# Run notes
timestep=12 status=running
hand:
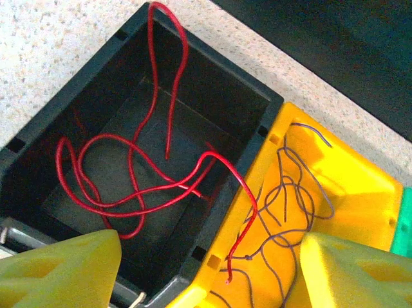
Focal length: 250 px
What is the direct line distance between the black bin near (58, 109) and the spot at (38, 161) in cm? 3.5 centimetres
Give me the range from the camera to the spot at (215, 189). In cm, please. 16.6 centimetres
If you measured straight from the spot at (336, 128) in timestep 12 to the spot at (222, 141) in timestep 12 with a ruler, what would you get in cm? 15.0 centimetres
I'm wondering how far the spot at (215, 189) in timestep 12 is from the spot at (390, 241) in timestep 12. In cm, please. 13.4 centimetres
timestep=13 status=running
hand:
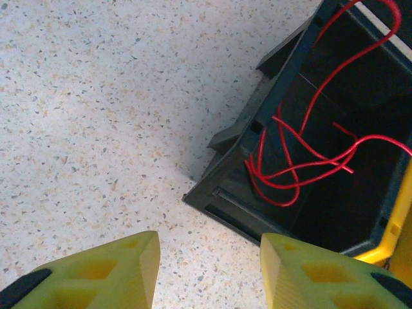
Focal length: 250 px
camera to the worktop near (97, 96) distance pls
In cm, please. 19.6 centimetres
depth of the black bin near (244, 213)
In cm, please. 17.6 centimetres
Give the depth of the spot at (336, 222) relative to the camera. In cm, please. 19.3 centimetres
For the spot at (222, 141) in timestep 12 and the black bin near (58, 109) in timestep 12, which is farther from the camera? the spot at (222, 141) in timestep 12
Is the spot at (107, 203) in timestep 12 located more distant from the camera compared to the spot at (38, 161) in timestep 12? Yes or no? yes
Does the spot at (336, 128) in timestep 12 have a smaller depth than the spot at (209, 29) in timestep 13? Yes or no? no
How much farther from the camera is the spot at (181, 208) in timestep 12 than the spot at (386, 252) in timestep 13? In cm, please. 5.2 centimetres
